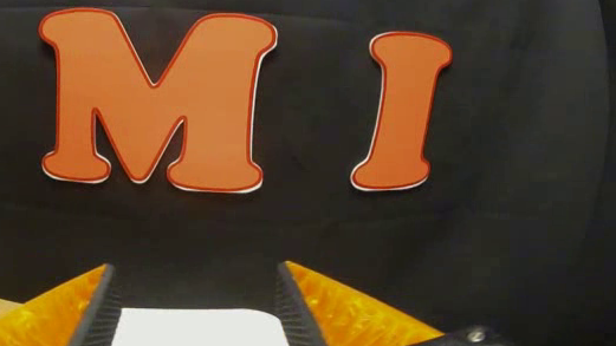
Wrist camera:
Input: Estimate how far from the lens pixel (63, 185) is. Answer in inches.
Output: 20.4 in
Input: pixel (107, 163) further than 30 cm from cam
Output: yep
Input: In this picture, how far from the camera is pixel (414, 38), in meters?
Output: 0.570 m
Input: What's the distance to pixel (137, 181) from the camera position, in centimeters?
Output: 53.6 cm
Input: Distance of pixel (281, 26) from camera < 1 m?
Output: yep
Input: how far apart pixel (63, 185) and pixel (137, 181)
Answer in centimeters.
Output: 13.3 cm
